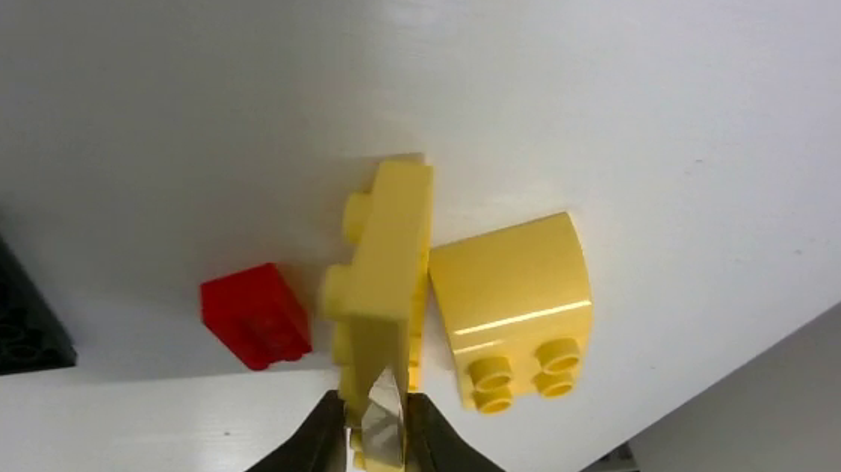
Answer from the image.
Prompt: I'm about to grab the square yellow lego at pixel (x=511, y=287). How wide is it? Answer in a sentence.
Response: From the image, the width of the square yellow lego at pixel (x=511, y=287) is estimated at 3.0 cm.

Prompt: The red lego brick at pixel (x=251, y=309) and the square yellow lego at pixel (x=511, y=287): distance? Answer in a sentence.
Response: As the crow flies, the red lego brick at pixel (x=251, y=309) to the square yellow lego at pixel (x=511, y=287) is 5.2 cm.

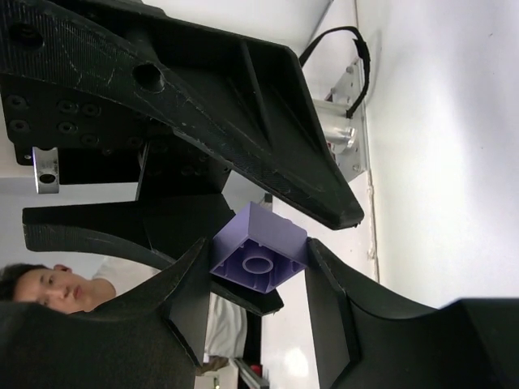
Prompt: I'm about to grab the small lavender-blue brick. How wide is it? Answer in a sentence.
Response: From the image, the width of the small lavender-blue brick is estimated at 3.8 cm.

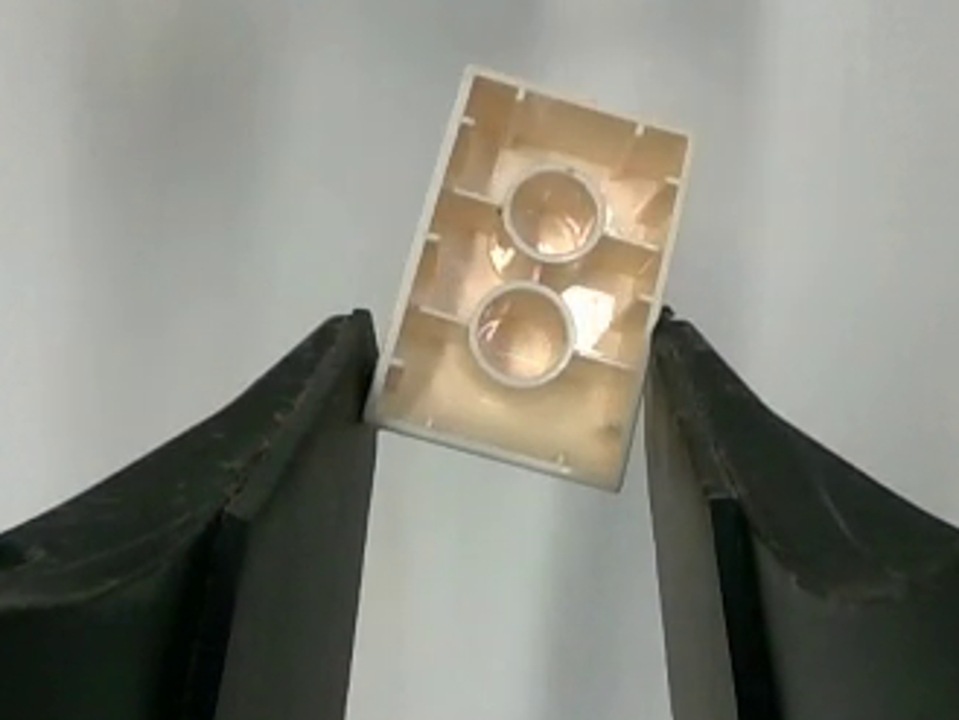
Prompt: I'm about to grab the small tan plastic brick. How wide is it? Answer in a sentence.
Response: From the image, the width of the small tan plastic brick is estimated at 3.2 cm.

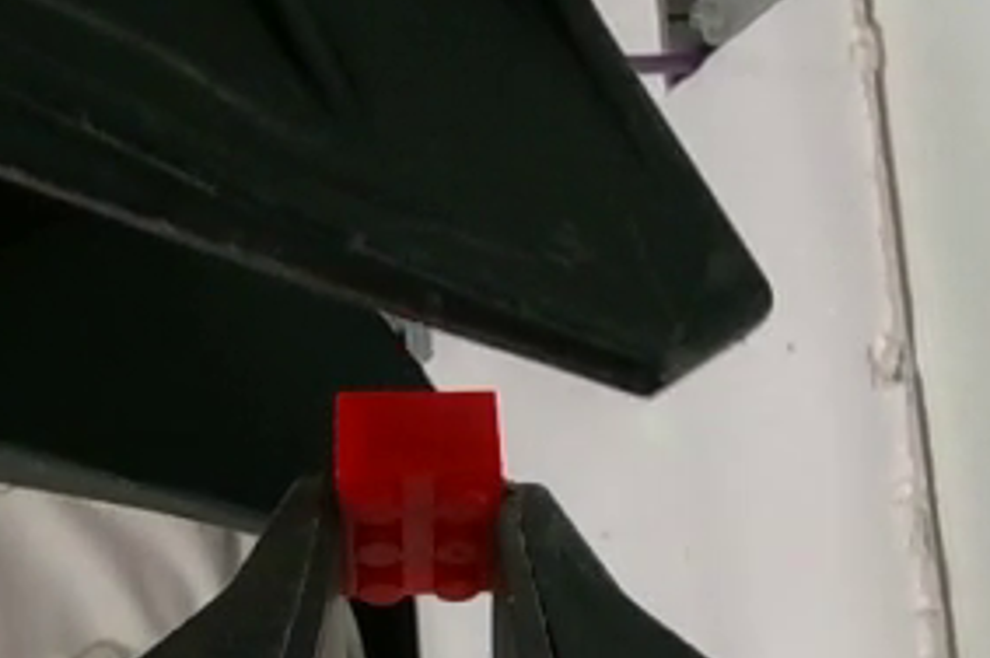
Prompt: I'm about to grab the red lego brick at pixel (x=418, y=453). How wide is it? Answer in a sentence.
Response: From the image, the width of the red lego brick at pixel (x=418, y=453) is estimated at 1.5 cm.

